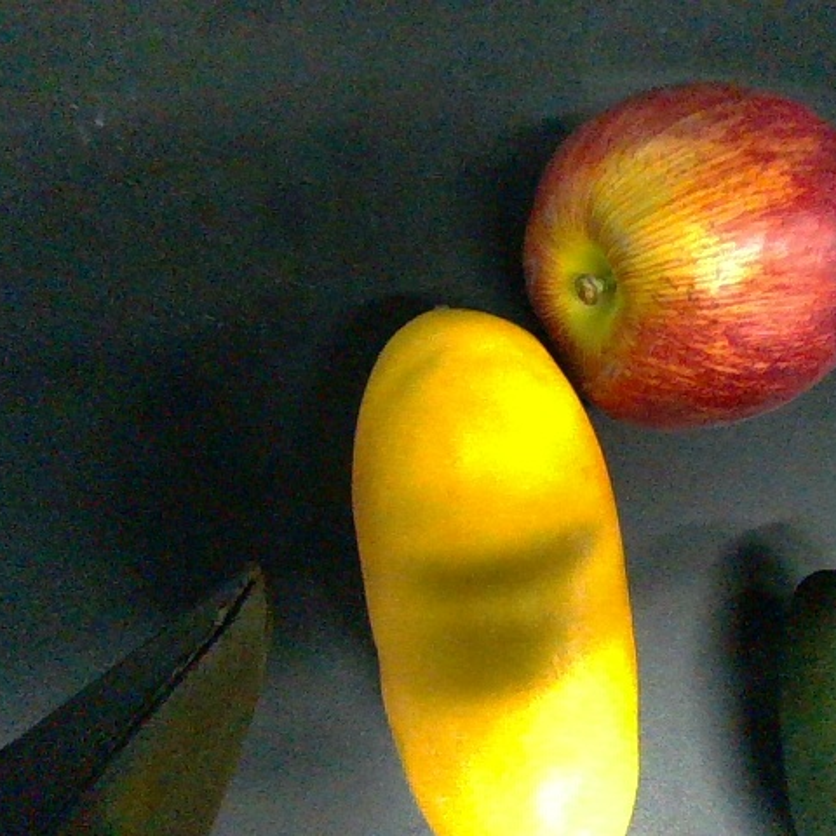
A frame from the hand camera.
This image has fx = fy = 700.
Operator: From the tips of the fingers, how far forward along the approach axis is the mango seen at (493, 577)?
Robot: 0.015 metres
